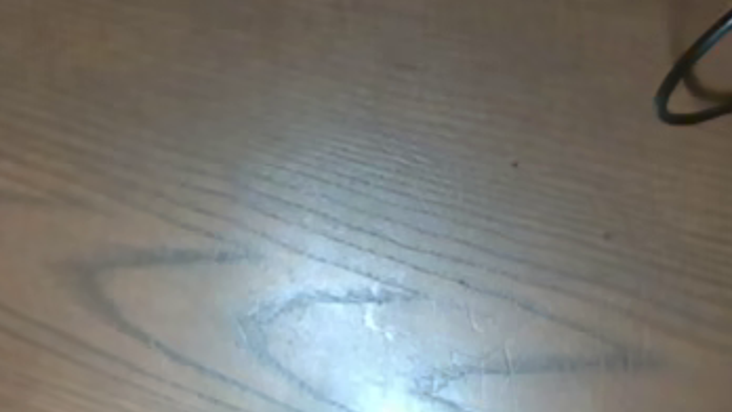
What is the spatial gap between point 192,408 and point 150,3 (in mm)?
207

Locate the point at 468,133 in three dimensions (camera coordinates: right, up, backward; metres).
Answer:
(0.045, 0.031, -0.304)

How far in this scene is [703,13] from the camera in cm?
27.4

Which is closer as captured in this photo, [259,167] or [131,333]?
[259,167]

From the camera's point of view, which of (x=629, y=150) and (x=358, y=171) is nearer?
(x=629, y=150)

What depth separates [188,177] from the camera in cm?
33.8

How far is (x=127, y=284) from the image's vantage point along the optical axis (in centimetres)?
35.8

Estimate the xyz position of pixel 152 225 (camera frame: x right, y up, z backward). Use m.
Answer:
(-0.108, -0.011, -0.347)

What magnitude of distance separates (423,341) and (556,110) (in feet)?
0.405

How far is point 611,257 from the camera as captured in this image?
300mm

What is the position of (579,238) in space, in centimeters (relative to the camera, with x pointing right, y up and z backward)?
(9.5, -1.5, -30.1)

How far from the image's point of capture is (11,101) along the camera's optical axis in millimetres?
351

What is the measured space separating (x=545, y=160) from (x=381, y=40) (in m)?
0.088

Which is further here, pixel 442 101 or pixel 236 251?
pixel 236 251

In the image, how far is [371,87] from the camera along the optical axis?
309mm

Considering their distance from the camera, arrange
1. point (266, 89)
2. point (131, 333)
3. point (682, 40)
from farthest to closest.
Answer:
1. point (131, 333)
2. point (266, 89)
3. point (682, 40)

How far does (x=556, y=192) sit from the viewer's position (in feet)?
0.984

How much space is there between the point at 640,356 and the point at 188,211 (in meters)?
0.227

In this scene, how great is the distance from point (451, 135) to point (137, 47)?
0.154 m

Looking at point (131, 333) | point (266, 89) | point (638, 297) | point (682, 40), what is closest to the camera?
point (682, 40)

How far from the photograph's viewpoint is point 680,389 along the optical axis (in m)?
0.304

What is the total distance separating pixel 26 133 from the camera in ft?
1.159

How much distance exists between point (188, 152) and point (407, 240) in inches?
4.50
